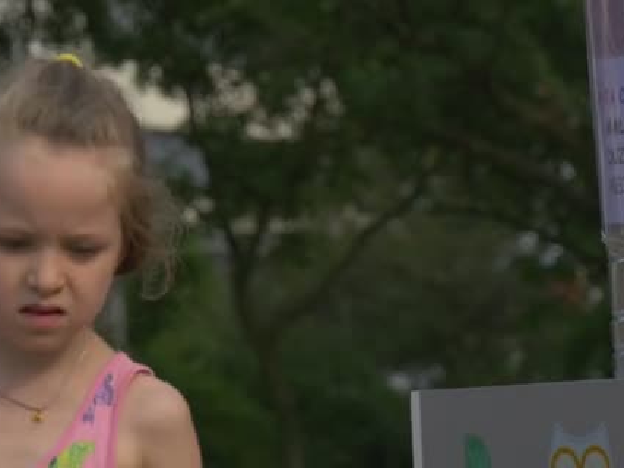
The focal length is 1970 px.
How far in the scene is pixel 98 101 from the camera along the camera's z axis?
2.84m

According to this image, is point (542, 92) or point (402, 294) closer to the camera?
point (542, 92)

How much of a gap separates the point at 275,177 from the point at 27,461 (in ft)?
34.9

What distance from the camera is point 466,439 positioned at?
2.39 meters

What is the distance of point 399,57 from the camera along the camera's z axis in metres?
11.9

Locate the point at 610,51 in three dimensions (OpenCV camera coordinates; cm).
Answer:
(40, -25, 266)

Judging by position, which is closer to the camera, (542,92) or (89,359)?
(89,359)

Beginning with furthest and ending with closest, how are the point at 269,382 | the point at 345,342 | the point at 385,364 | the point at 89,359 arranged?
the point at 385,364, the point at 345,342, the point at 269,382, the point at 89,359

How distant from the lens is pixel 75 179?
107 inches

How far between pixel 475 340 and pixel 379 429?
9557mm

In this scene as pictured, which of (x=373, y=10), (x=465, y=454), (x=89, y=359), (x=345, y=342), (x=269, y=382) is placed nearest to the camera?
(x=465, y=454)

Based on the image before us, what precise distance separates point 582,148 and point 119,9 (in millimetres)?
3142

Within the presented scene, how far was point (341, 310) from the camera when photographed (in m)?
27.4

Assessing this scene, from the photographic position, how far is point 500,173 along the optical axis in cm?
1330

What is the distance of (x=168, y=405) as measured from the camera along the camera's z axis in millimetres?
2778

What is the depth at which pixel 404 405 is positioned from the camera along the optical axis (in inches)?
771

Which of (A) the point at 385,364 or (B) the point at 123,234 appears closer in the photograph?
(B) the point at 123,234

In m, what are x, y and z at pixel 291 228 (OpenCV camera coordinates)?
(-0.15, -0.04, 14.03)

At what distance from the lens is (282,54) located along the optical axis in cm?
1255

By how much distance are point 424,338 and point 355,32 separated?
16.2 m

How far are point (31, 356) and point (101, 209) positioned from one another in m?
0.23

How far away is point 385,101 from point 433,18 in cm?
60

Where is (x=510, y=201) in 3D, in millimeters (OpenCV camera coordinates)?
(1415, -234, 14047)
